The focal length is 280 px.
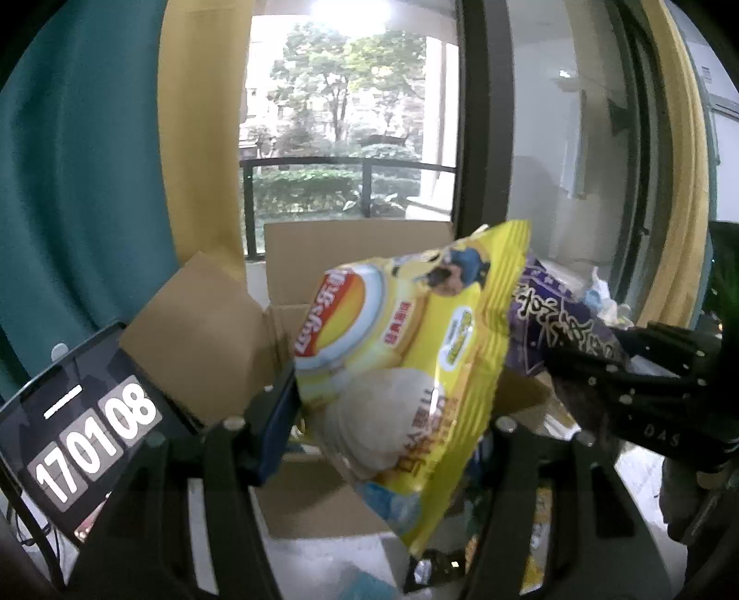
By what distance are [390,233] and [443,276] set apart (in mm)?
295

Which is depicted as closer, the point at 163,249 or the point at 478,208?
the point at 163,249

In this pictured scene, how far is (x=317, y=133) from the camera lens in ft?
4.753

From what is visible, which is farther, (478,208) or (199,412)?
(478,208)

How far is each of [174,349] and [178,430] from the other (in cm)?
15.3

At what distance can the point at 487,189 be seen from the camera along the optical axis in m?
0.372

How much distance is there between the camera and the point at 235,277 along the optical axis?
330 millimetres

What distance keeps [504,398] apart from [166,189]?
41.8 cm

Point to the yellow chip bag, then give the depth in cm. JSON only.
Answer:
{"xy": [407, 369], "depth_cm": 8.2}

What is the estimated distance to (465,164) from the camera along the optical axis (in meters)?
0.390

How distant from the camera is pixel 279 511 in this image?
164 millimetres

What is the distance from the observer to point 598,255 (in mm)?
802

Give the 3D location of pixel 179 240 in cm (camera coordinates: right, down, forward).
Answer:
(-19.9, -6.0, 24.6)

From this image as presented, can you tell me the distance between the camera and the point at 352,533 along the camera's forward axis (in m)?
0.183

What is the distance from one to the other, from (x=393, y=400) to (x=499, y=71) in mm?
471

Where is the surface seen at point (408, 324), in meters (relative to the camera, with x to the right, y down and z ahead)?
(0.013, 0.008, 0.088)

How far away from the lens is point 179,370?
0.533 feet

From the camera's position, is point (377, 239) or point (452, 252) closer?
point (452, 252)
